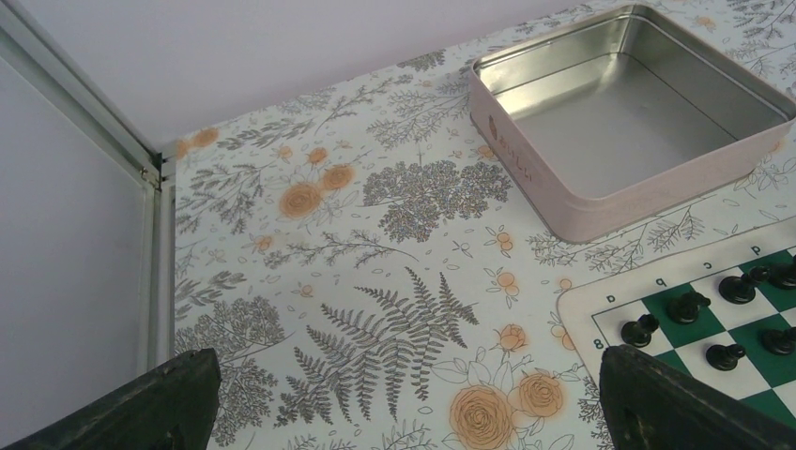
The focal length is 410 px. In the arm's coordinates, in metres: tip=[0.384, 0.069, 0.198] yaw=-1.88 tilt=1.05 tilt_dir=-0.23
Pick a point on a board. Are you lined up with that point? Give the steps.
Board: at (609, 302)
Going straight down, the gripper lands: below the picture
Offset right in the picture ≈ 0.118 m
Offset up in the picture ≈ 0.091 m
Picture right, in the arm's axes = (cos(yaw), sin(yaw)) = (cos(-1.88), sin(-1.88)) = (-0.304, -0.953)
Picture up, in the arm's axes = (-sin(yaw), cos(yaw)) = (0.953, -0.304)
Move = offset right × picture right + offset up × picture up = 0.118 × (-0.304, -0.953) + 0.091 × (0.953, -0.304) = (0.051, -0.140) m
New position = tip + move = (0.384, 0.069) + (0.051, -0.140) = (0.435, -0.071) m
Length of the move = √(0.051² + (-0.140)²) = 0.149 m
Lined up (within 0.02 m)? 0.149 ≥ 0.02, so no
